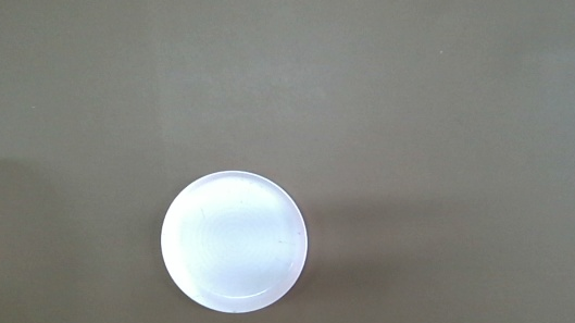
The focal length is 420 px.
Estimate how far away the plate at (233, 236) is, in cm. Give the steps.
True size ≈ 18.5 cm
Edges: (161, 241), (307, 241)
Apparent size = 307 − 161 = 146 px
Depth = focal length × true size / apparent size = 420 × 18.5 / 146 = 53.2 cm
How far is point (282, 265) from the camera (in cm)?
55.2
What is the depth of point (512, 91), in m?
0.517
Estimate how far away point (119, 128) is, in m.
0.525
